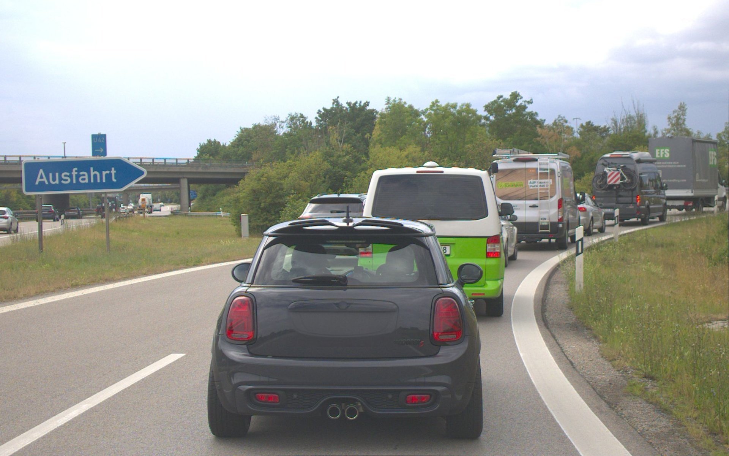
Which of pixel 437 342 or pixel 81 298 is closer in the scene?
pixel 437 342

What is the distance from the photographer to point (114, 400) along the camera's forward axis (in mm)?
10054

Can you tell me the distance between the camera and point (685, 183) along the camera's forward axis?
60493 millimetres

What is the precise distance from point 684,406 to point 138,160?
28.3 m

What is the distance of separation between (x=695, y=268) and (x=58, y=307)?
16921 mm

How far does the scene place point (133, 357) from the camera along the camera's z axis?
41.9ft

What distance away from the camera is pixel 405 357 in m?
7.82

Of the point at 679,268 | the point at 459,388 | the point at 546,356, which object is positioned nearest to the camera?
the point at 459,388

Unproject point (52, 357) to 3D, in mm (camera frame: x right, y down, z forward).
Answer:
(-3012, 1294, 12648)

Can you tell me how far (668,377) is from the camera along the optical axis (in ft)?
37.5

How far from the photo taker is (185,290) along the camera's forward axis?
21044 millimetres

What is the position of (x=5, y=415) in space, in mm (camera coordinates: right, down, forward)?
(-2560, 1371, 9336)

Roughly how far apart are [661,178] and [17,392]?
139 ft

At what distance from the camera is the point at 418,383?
25.5 feet

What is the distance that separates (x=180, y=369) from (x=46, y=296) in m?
8.44

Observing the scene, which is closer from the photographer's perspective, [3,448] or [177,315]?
[3,448]

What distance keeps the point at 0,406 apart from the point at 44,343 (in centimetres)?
412

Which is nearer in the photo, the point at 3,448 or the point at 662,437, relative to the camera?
the point at 3,448

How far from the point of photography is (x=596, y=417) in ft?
30.4

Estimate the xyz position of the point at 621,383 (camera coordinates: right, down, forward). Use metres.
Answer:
(2.30, 1.41, 11.56)

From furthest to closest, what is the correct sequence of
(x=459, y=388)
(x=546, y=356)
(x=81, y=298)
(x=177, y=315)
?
1. (x=81, y=298)
2. (x=177, y=315)
3. (x=546, y=356)
4. (x=459, y=388)

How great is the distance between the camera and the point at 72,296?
1976 centimetres

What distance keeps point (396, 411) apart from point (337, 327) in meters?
0.61
